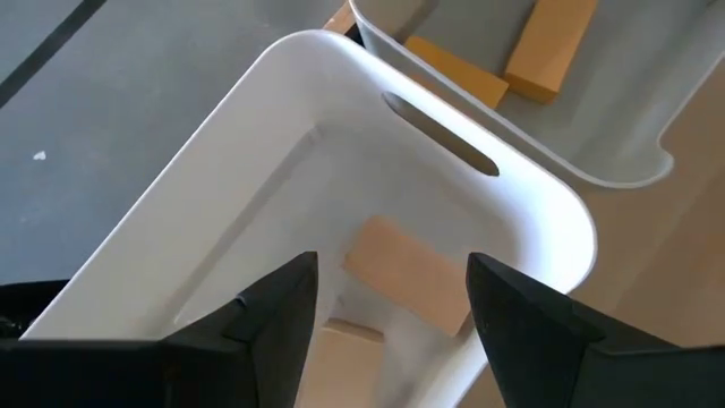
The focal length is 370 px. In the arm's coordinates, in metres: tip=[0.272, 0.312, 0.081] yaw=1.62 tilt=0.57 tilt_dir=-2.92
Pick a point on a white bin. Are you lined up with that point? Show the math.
White bin: at (303, 159)
Spot straight below the gripper: (403, 277)
Gap right in the image ≈ -0.057 m
Gap up in the image ≈ 0.068 m
Image right, in the arm's axes = (cos(yaw), sin(yaw)) = (cos(1.62), sin(1.62)) = (-0.049, 0.999)
Image up, in the arm's axes = (-sin(yaw), cos(yaw)) = (-0.999, -0.049)
Move = gap right × image right + gap up × image up = -0.057 × (-0.049, 0.999) + 0.068 × (-0.999, -0.049) = (-0.065, -0.060) m
Goal = tip + move = (0.272, 0.312) + (-0.065, -0.060) = (0.207, 0.252) m
Length of the move = √((-0.065)² + (-0.060)²) = 0.088 m
Lined up (within 0.02 m)? 0.088 ≥ 0.02, so no
